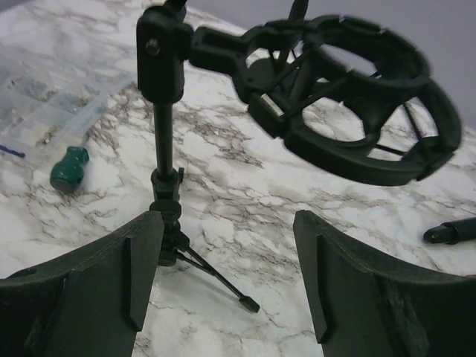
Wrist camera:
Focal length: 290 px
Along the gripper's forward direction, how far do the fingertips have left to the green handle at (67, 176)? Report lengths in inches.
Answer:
5.4
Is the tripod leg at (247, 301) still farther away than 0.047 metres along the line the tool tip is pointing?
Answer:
no
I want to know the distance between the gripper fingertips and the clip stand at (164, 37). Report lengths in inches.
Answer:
3.4
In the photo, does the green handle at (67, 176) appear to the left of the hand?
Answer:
yes
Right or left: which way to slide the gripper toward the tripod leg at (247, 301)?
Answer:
right
